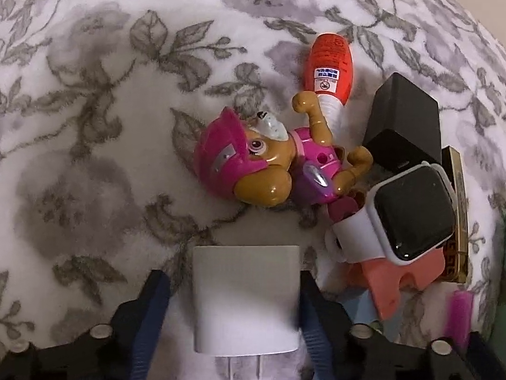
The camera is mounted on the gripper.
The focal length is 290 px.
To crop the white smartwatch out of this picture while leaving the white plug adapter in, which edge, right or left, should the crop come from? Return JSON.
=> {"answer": "right"}
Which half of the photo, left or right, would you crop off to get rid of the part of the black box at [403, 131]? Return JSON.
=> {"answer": "right"}
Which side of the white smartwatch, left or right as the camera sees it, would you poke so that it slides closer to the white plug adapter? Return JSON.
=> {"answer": "right"}
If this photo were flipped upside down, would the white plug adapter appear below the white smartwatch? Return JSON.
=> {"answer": "no"}
